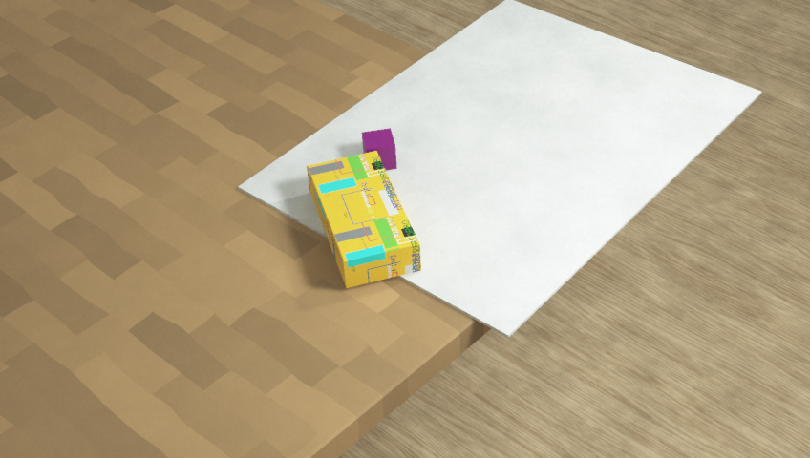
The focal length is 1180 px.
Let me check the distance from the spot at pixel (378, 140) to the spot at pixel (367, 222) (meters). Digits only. 0.12
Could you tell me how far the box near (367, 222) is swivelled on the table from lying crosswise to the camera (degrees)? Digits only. 74
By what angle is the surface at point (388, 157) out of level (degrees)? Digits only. 90
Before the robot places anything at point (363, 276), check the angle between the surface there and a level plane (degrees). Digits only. 90
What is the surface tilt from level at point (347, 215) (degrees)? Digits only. 0
